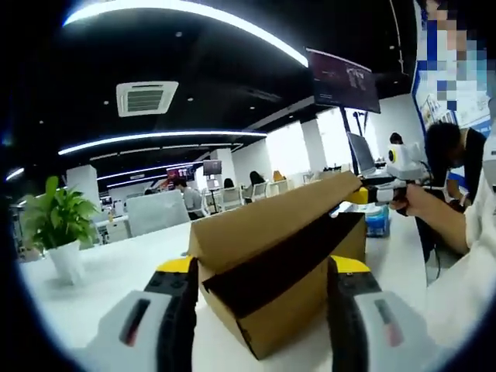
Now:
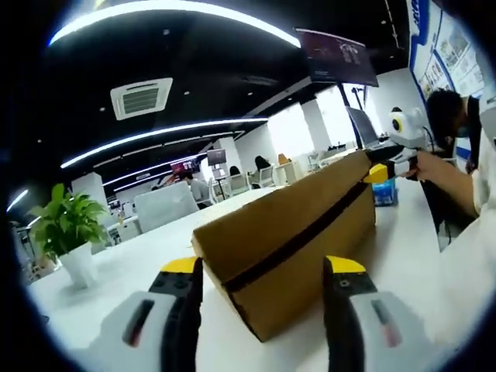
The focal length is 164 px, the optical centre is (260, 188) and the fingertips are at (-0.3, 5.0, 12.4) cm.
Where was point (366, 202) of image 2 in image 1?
[359, 231]
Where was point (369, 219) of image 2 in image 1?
[360, 247]
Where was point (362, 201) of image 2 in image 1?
[356, 230]
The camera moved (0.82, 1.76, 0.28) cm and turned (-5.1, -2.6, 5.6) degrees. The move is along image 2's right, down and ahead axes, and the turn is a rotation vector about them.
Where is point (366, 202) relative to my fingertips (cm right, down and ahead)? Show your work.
Same point in image 1: (359, 231)
Lens distortion: too large to triangulate
Depth by eye: about 23.3 cm
Right of the camera: about 17.9 cm
Down from the camera: about 2.4 cm
Offset = (right, down, depth) - fingertips = (17.9, 2.4, 23.3) - (-0.3, 5.0, 12.4) = (18.2, -2.6, 10.9) cm
Would closing now pinch that exact spot? no
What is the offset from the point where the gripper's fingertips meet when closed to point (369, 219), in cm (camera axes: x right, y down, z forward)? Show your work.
Same point in image 1: (360, 247)
Lens distortion: too large to triangulate
Depth by eye: about 24.9 cm
Right of the camera: about 20.1 cm
Down from the camera: about 5.7 cm
Offset = (right, down, depth) - fingertips = (20.1, 5.7, 24.9) - (-0.3, 5.0, 12.4) = (20.4, 0.7, 12.5) cm
Would closing now pinch that exact spot? no
